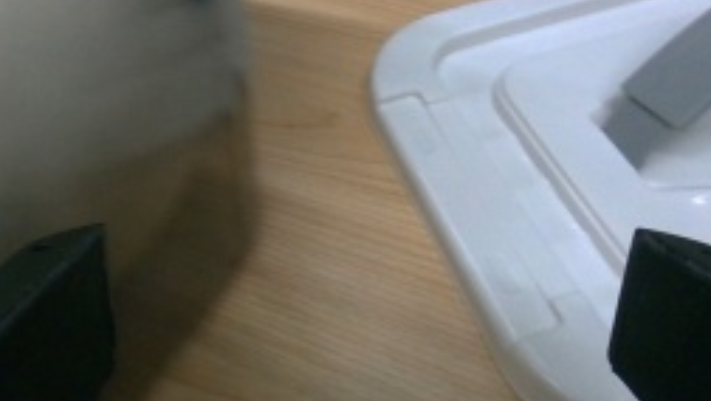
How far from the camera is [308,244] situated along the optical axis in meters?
0.181

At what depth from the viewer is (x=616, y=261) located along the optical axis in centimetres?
16.7

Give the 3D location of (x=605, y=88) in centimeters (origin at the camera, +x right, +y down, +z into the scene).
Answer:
(8.1, -3.6, 21.0)

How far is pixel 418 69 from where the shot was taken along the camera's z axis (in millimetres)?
216

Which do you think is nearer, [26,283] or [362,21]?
[26,283]

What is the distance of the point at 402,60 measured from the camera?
0.715ft

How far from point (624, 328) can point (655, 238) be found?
1.5 centimetres

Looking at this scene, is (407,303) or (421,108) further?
(421,108)

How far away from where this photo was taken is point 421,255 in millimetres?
178

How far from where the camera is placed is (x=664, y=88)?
18.5 cm

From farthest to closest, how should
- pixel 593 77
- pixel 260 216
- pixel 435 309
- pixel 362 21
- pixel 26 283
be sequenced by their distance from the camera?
pixel 362 21
pixel 593 77
pixel 260 216
pixel 435 309
pixel 26 283

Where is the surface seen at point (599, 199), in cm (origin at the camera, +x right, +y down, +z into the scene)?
(6.8, 0.0, 18.0)

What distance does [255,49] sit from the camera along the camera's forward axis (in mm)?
242

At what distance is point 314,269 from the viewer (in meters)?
0.175

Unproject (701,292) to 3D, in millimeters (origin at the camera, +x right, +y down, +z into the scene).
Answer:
(43, 12, 81)

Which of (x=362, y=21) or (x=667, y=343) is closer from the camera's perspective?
(x=667, y=343)

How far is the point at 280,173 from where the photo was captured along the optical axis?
0.655ft

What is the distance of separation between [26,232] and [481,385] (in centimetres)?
11.0

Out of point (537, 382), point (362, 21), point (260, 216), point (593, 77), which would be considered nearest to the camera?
point (537, 382)

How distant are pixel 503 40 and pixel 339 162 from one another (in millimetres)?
81

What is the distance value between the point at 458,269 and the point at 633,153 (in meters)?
0.064

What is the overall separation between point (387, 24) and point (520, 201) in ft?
0.339

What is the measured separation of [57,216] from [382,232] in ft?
0.320
